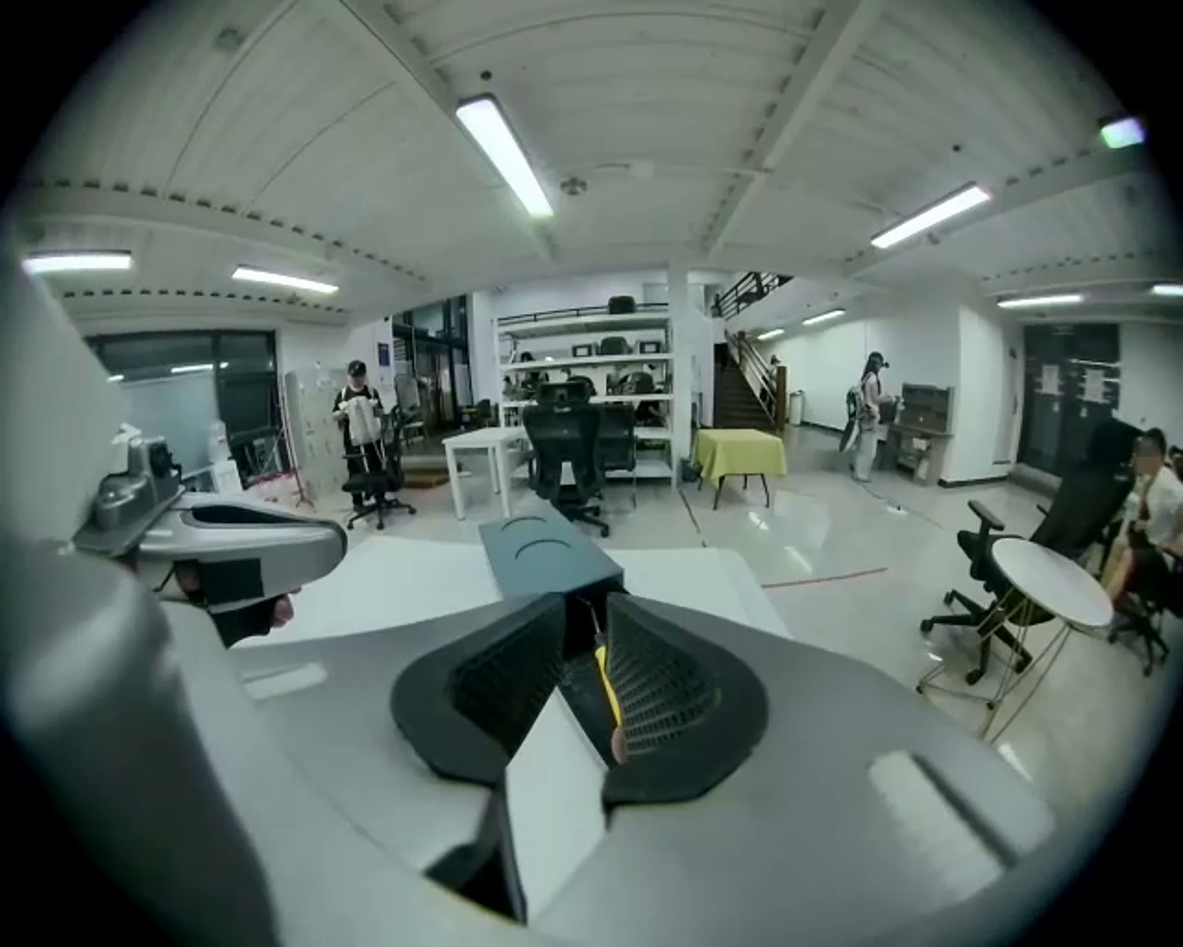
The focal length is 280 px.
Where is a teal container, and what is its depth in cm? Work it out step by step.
Pixel: (546, 552)
Edges: (494, 576), (595, 545)
Size in the image = √((595 − 494)² + (576 − 545)²) = 106 px
Real size ≈ 14.6 cm
Distance = focal length × real size / size in the image = 280 × 14.6 / 106 = 38.6 cm
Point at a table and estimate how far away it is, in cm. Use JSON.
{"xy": [405, 563], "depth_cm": 46.0}
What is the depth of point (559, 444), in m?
1.76
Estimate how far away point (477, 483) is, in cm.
341.3
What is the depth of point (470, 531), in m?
2.25
